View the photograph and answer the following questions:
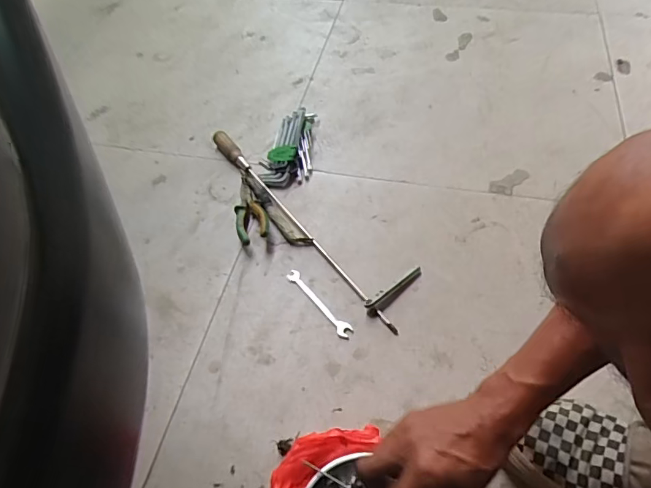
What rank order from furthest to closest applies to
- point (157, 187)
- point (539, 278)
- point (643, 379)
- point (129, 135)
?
point (129, 135) > point (157, 187) > point (539, 278) > point (643, 379)

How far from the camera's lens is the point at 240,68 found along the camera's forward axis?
1001 mm

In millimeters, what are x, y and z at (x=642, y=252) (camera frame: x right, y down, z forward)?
(135, 4, 198)

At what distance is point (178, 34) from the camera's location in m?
1.09

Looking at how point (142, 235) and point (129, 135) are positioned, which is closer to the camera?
point (142, 235)

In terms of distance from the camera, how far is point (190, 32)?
3.652ft

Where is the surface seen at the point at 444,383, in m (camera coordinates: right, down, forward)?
(0.150, 0.175, 0.585)

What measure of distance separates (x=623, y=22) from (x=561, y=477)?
982mm

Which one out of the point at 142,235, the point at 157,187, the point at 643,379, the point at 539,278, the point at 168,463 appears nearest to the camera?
the point at 643,379

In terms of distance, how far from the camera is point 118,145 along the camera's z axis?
2.886ft

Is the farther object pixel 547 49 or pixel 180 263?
pixel 547 49

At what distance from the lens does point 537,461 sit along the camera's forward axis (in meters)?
0.49

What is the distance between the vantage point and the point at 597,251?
215 mm

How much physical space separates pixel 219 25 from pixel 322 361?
888mm

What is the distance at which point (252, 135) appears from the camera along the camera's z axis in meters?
0.88

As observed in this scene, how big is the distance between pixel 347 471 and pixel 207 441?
6.99 inches

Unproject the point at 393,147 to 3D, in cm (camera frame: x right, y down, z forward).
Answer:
(12.3, -17.4, 83.9)

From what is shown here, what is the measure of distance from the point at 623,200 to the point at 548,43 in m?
0.94

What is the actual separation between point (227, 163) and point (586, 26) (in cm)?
83.3

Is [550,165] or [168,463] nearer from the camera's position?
[168,463]

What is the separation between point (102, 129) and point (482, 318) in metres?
0.77

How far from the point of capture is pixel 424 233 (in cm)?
72.2

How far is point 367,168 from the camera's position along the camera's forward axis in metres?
0.81
